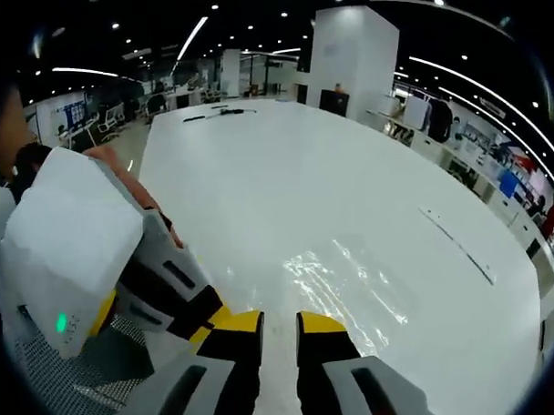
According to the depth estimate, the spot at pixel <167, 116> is 103.0 cm from the camera.
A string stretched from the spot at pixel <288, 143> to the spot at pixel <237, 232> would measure 41.5 cm.
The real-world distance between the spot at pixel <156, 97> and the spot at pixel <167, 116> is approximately 451.1 cm.
